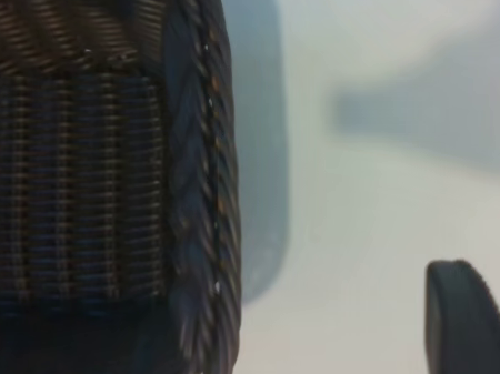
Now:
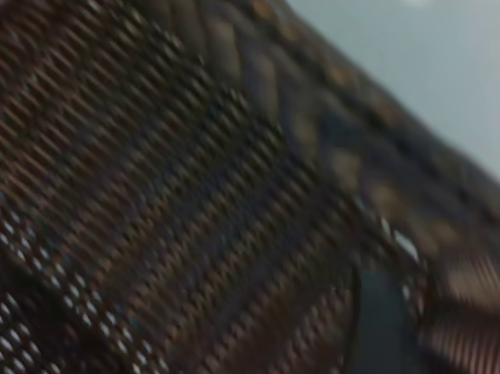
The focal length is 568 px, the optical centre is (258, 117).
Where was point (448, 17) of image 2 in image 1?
[412, 92]
